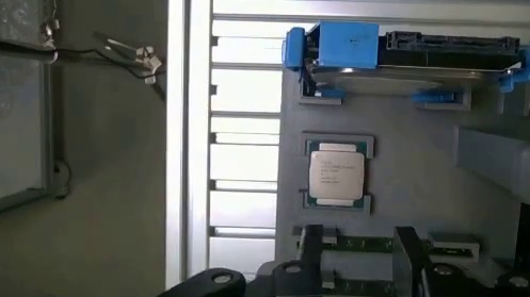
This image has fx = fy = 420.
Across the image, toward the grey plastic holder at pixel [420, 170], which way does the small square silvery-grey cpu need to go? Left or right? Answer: right
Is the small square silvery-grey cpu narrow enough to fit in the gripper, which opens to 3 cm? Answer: no
